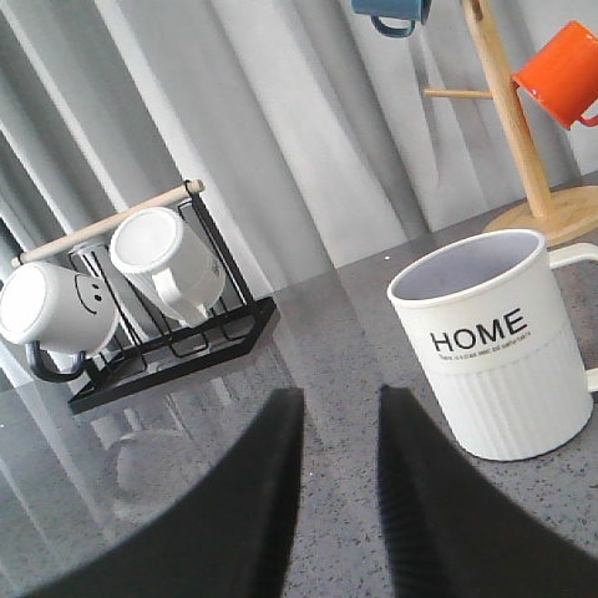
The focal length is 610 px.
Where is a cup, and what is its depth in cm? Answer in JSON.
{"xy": [503, 344], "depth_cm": 28.7}
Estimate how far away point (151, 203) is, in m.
0.668
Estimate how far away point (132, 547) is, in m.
0.065
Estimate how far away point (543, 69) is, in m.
0.543
